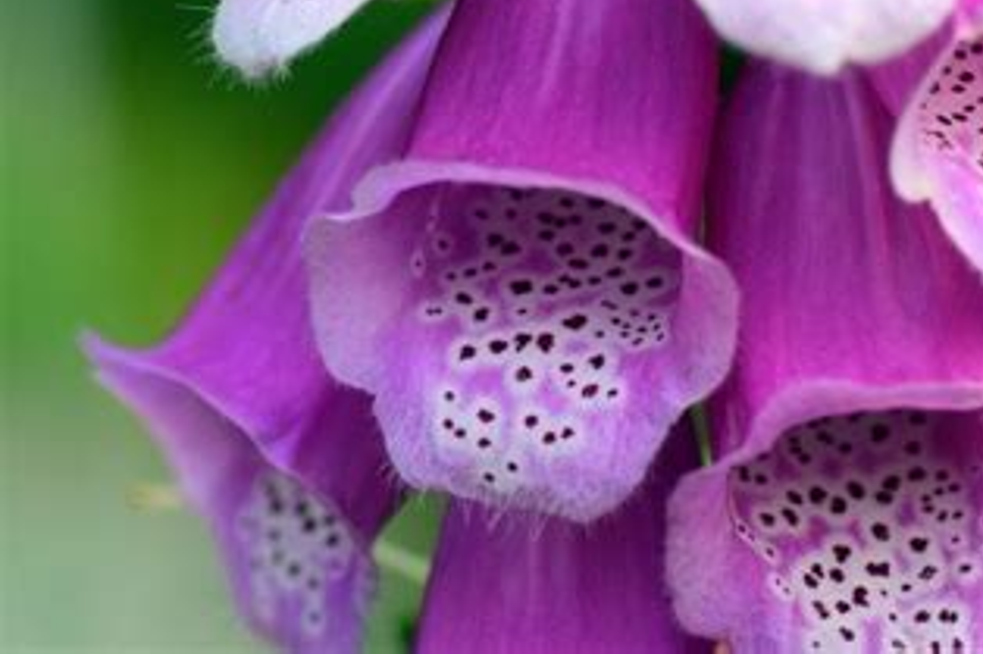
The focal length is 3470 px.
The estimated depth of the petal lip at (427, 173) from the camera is 22.5 cm.
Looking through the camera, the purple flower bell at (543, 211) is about 24.0 cm away.
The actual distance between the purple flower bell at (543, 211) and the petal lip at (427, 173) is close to 1.7 cm.
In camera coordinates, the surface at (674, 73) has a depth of 23.5 cm.
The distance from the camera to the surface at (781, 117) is 24.2 cm.
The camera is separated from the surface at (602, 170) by 22.7 cm.
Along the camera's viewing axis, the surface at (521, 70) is 23.4 cm out.
